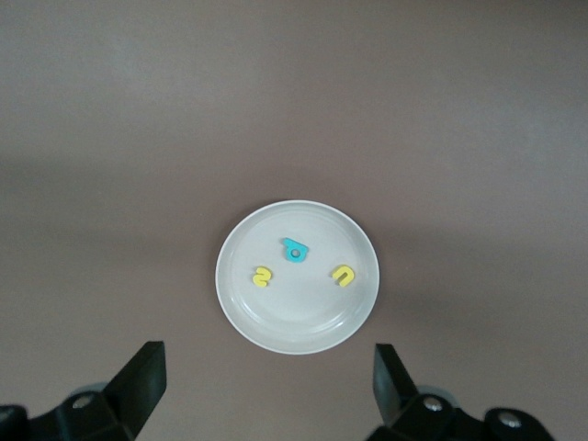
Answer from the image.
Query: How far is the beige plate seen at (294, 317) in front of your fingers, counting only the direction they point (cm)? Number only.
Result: 28.9
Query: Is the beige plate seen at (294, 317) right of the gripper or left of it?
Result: right
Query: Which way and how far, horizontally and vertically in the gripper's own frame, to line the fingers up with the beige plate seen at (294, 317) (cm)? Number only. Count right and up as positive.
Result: 1.1, -9.9
